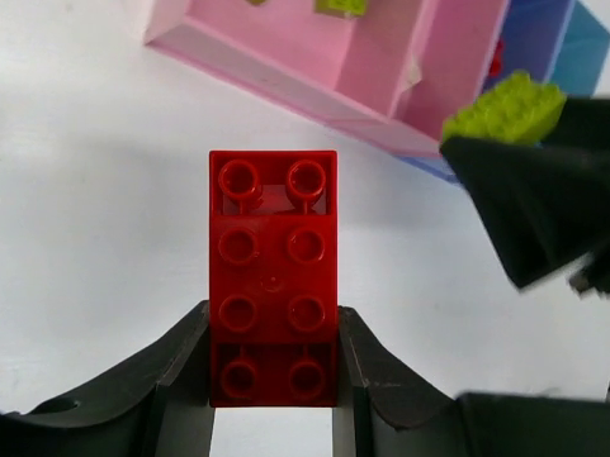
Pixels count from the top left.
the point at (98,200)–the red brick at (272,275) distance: 223 millimetres
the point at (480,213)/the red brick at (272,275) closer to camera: The red brick at (272,275)
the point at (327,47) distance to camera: 381 millimetres
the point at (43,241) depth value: 293 millimetres
